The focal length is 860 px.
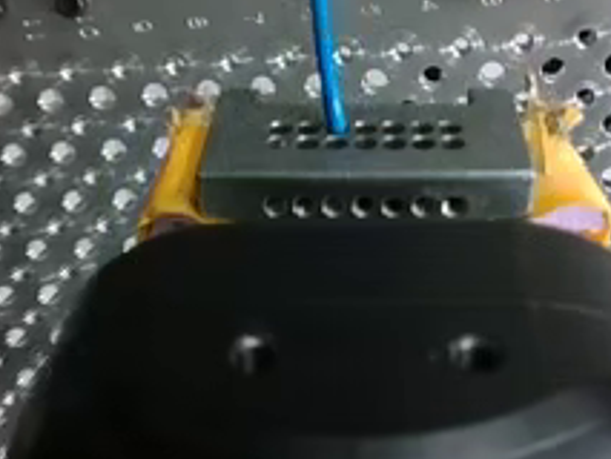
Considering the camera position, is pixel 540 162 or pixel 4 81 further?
pixel 4 81

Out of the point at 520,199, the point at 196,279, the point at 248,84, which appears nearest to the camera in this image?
the point at 196,279

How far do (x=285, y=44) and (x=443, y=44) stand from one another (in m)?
0.054

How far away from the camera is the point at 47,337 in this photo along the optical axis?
1.204 feet

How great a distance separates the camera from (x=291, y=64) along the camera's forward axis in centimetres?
29.8

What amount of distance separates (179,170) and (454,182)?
0.041 metres

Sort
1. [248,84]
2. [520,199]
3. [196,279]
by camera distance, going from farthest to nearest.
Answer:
[248,84]
[520,199]
[196,279]

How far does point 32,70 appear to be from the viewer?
31.6 centimetres

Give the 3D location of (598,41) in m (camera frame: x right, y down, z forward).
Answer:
(0.096, -0.061, 0.277)

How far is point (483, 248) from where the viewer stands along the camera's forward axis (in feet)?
0.290

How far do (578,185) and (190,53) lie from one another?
20.4 cm

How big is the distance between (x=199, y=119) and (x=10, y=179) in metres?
0.222

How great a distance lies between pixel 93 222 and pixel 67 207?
0.011 metres

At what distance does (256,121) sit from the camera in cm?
13.2

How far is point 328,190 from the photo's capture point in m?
0.121

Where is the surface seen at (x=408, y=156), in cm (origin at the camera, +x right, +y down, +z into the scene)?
(1.5, -1.0, 12.2)

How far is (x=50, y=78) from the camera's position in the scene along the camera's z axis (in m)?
0.316

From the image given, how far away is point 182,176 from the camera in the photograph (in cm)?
12.8

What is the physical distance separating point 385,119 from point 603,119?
0.181m

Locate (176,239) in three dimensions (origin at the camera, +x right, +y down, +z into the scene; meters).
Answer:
(-0.014, 0.001, 0.093)

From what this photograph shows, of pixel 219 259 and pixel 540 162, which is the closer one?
pixel 219 259

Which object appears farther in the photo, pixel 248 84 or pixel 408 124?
pixel 248 84

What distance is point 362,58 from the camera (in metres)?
0.293
